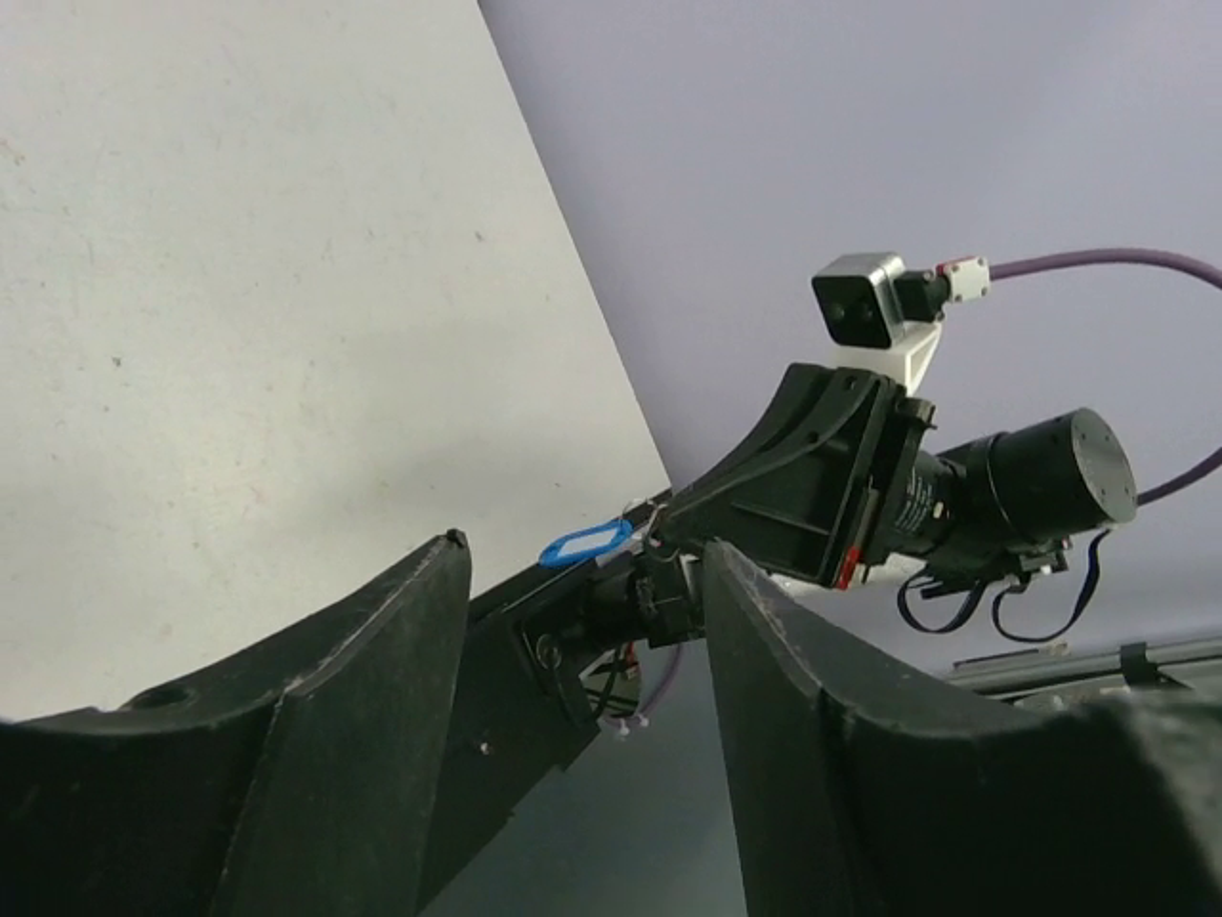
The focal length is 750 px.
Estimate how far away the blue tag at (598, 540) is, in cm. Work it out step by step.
Actual size ≈ 4.0 cm
Edges: (542, 558), (633, 530)
Size in pixels = sqrt((633 - 542)^2 + (558 - 530)^2) = 95 px
Distance from the camera = focal length * actual size / size in pixels = 750 * 4.0 / 95 = 31.6 cm
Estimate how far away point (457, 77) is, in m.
0.808
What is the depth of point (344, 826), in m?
0.086
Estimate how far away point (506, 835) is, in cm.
55.2
